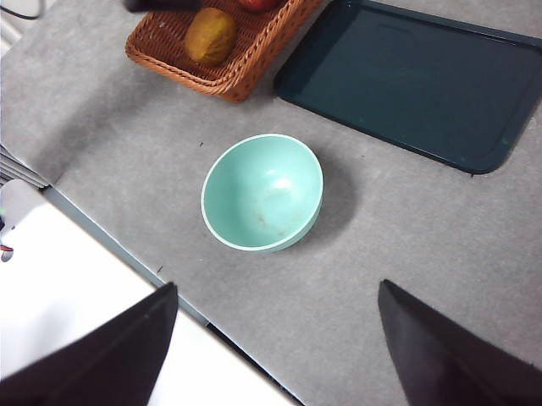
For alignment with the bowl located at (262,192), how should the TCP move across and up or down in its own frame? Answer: Left 17 mm / down 69 mm
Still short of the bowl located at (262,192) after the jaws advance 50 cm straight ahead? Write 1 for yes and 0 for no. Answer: 0
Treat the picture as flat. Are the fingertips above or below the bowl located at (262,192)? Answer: Below
